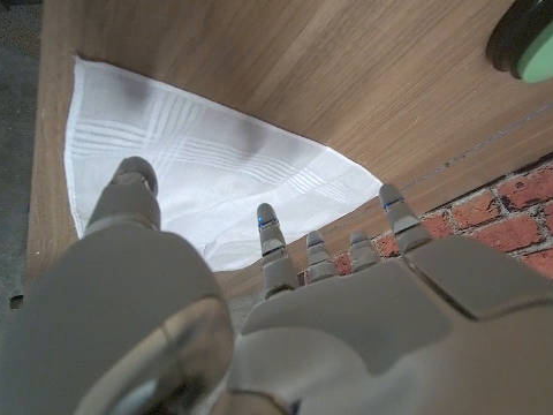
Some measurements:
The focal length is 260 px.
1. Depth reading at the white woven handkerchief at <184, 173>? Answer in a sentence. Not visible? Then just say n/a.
From the lens, the white woven handkerchief at <184, 173> is about 9.4 inches away.
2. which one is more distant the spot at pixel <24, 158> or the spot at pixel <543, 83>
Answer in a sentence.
Given the spot at pixel <24, 158> and the spot at pixel <543, 83>, the farther one from the lens is the spot at pixel <24, 158>.
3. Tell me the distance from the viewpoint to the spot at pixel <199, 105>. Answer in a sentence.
Seen from the camera, the spot at pixel <199, 105> lies at a depth of 6.9 inches.
